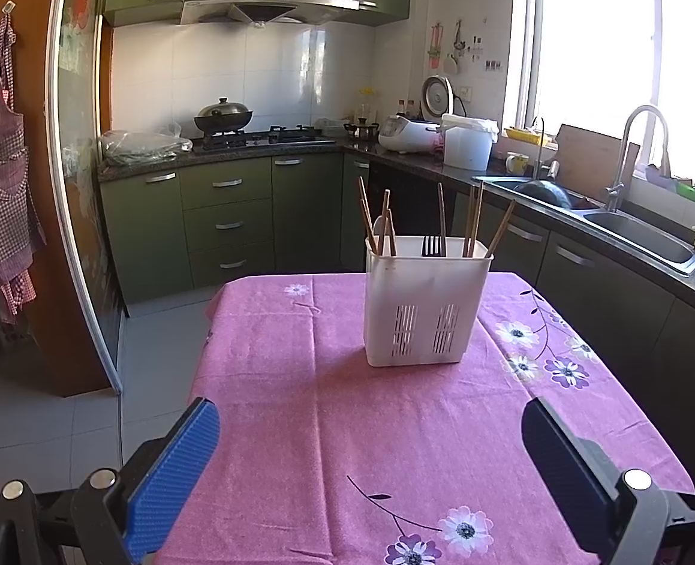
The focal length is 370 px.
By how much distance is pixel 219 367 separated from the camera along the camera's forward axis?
1.484 ft

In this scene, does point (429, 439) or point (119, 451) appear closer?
point (429, 439)

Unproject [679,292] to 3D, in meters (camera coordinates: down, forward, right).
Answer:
(0.011, 0.575, 0.740)

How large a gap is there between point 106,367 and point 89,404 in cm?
21.4

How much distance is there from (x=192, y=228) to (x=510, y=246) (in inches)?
57.63

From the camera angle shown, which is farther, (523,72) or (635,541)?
(523,72)

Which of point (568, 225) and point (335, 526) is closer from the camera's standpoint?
point (335, 526)

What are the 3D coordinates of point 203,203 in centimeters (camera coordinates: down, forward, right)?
(-39.7, 170.5, -71.5)

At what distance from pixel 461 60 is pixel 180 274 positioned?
6.241 feet

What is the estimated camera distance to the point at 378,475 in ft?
1.057

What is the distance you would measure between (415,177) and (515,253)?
21.86 inches

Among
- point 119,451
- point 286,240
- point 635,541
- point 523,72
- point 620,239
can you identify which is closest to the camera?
point 635,541

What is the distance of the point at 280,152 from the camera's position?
5.799ft

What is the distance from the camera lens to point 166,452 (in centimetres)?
8.1

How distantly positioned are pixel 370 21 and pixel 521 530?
261.3 cm

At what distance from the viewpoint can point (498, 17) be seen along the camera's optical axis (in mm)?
1384

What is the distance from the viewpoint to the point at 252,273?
2015 mm

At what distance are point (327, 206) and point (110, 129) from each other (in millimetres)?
1413

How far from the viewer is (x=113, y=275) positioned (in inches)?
65.29

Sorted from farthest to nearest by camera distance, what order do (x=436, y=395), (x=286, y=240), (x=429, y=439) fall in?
(x=286, y=240) > (x=436, y=395) > (x=429, y=439)

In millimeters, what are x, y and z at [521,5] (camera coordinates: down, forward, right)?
(-1396, 1294, 828)

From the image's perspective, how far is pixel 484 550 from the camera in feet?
0.794

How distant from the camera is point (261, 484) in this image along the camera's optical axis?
307 millimetres
